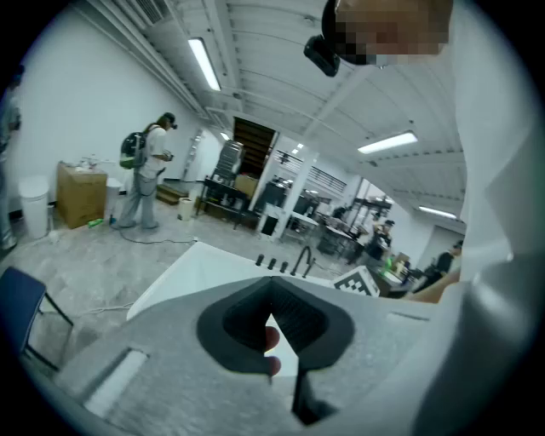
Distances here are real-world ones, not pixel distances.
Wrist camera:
distance from the point at 215,324 to the point at 195,295 is roughly 26 mm
The camera is separated from the point at 195,295 by 68 mm.
The point at 215,324 lies at roughly 52 mm from the camera.
